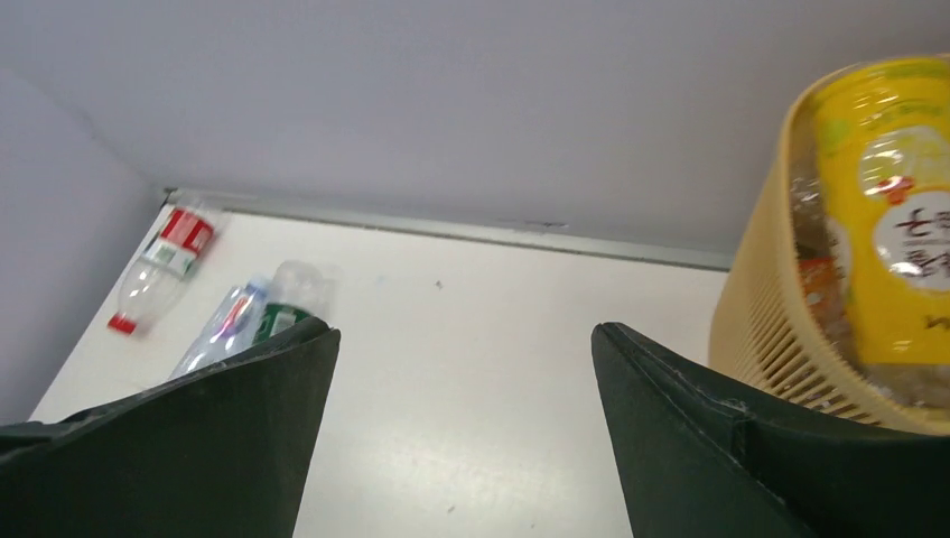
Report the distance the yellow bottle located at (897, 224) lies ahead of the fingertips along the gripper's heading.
about 4 inches
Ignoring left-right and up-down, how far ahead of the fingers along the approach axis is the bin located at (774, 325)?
about 3 inches
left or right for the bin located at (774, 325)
right
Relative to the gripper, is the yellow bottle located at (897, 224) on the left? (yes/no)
no
